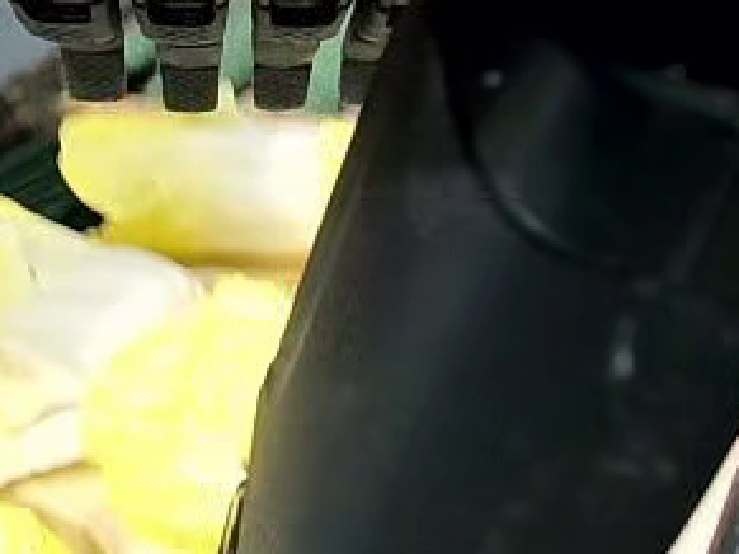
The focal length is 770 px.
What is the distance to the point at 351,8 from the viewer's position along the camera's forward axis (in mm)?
126

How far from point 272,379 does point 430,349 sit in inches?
1.01

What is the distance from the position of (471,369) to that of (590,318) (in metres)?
0.01

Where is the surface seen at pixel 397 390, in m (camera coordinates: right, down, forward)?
(0.002, 0.010, 0.070)

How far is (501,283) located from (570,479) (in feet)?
0.06

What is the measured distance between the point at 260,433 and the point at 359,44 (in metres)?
0.07

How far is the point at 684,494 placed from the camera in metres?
0.07

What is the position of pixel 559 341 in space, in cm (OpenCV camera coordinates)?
(1.4, 0.5, 6.3)

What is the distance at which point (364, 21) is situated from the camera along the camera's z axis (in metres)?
0.12

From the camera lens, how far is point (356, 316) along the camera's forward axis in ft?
0.23

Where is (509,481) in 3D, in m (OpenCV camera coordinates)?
(0.011, 0.017, 0.071)

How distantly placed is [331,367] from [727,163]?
3.7 centimetres

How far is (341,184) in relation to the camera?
0.07 m

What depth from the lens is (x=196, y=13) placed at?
0.12 m

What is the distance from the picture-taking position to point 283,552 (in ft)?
0.29

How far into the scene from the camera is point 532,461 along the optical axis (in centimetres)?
7.0

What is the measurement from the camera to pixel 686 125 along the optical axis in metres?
0.05
